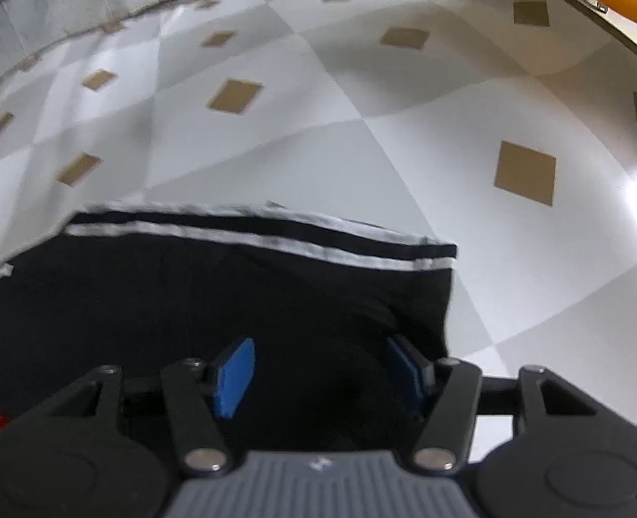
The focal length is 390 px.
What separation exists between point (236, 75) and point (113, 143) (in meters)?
0.139

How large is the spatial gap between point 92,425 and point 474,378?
0.283ft

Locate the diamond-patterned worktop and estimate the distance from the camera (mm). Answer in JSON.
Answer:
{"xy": [363, 92], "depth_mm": 291}

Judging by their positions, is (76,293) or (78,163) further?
(78,163)

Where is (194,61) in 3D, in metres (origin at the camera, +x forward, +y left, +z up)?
(0.403, 0.148, 0.234)

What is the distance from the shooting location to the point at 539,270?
19.7 centimetres

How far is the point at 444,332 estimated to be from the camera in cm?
18.1

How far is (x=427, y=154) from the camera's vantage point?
249 mm

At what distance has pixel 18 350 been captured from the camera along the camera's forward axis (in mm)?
169

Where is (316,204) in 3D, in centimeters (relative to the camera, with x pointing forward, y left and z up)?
(22.8, 0.1, 3.2)

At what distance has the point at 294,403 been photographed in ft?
0.499

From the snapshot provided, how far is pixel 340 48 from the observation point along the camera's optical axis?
336mm

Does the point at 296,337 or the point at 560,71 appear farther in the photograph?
the point at 560,71

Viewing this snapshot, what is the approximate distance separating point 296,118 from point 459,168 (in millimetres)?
128

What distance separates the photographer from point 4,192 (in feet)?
1.046

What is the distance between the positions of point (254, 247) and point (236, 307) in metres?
0.035

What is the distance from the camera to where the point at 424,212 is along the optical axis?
0.225m
